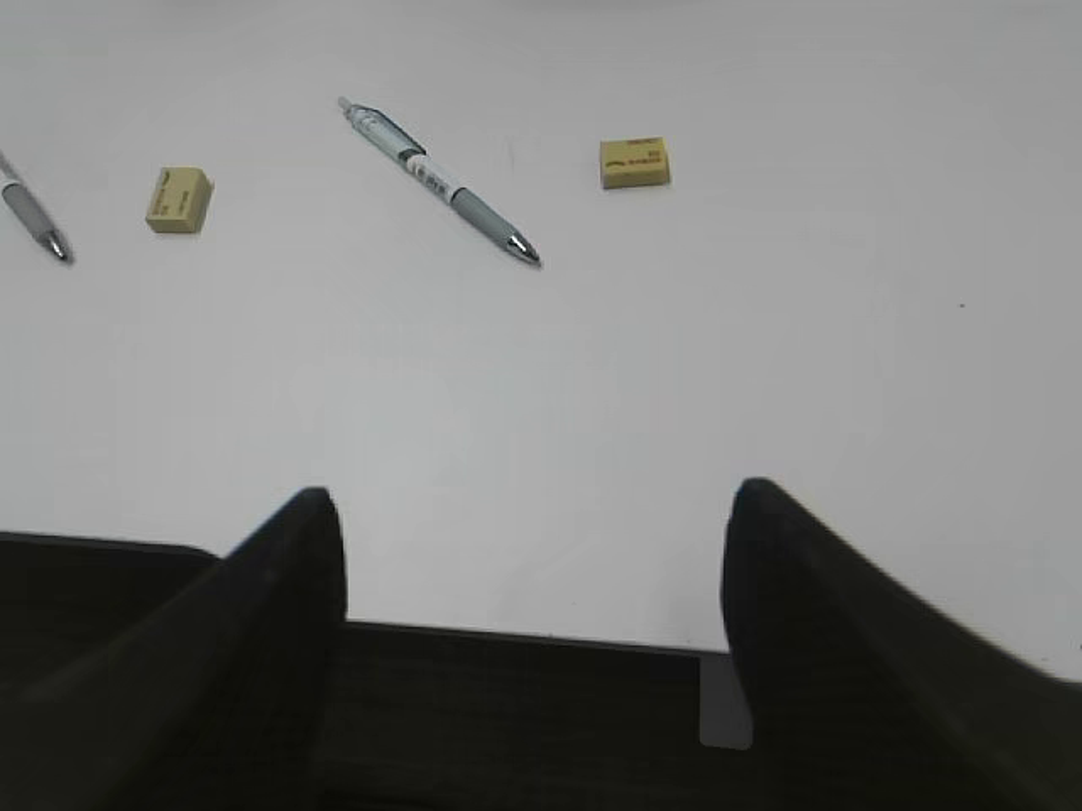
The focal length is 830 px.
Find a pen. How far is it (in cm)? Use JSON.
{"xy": [369, 122], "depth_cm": 42.9}
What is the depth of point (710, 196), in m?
0.407
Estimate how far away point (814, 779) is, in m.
0.090
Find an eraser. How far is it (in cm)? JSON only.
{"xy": [636, 161], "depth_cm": 40.5}
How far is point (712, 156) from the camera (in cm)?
41.8
